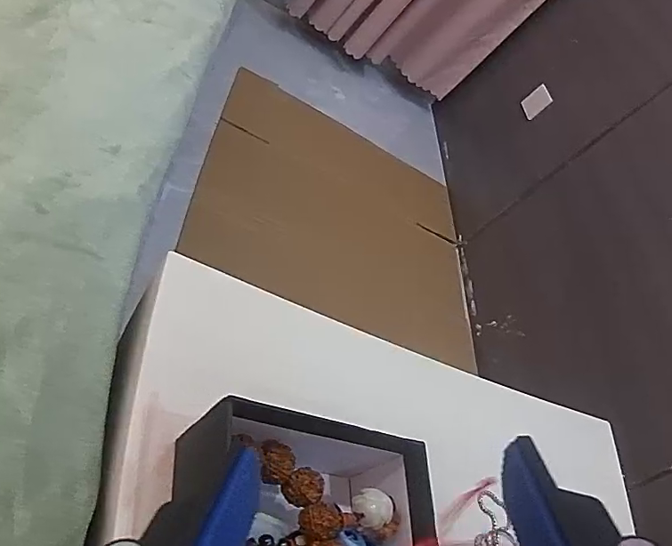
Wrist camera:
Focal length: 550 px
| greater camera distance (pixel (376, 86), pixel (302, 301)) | pixel (376, 86) |
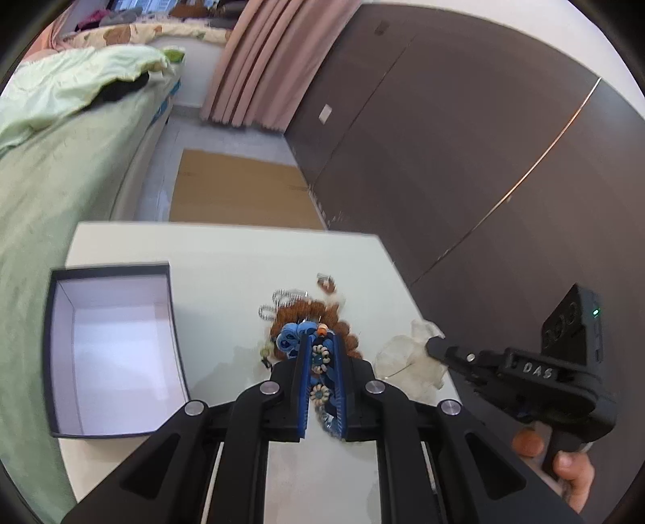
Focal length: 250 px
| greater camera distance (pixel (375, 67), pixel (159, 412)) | pixel (375, 67) |
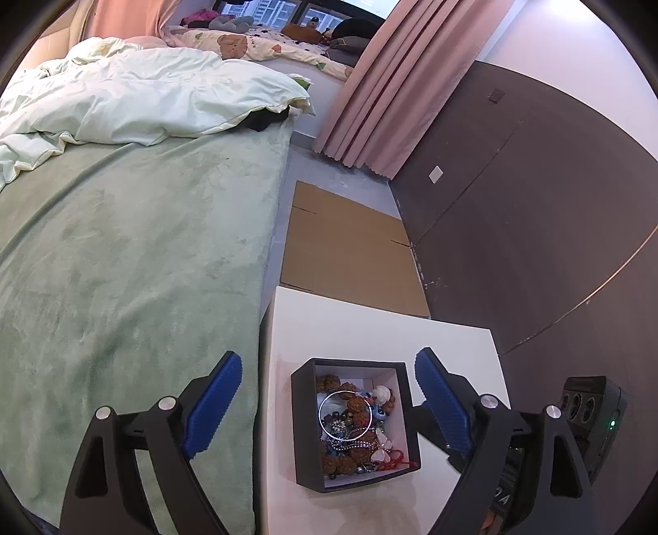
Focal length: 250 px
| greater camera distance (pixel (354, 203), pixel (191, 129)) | pixel (354, 203) |
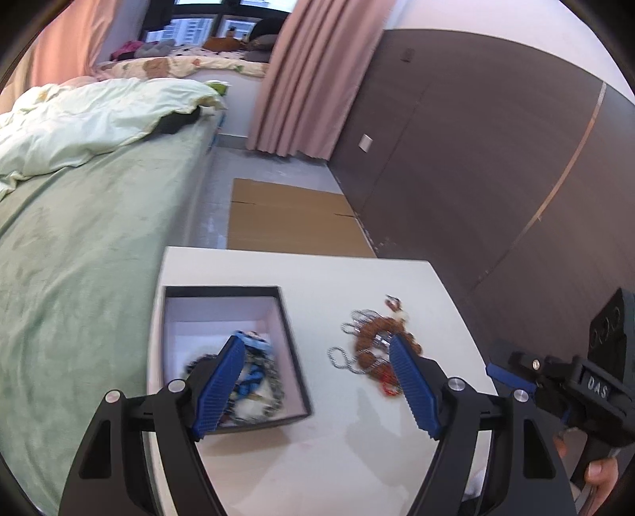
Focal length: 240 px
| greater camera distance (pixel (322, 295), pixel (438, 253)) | pixel (438, 253) |
